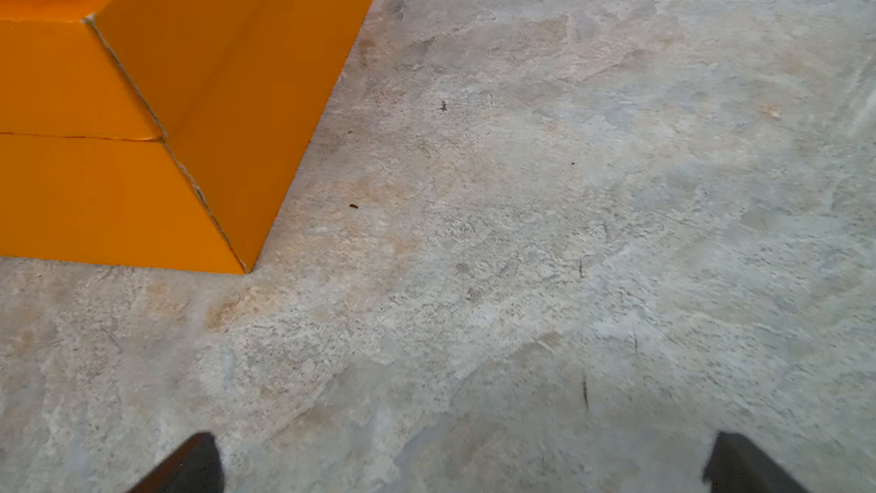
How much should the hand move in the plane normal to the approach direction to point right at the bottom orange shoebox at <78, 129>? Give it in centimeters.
Move the gripper 12 cm to the left and 3 cm up.

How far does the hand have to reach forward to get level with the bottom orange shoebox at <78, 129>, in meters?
Roughly 0.08 m.

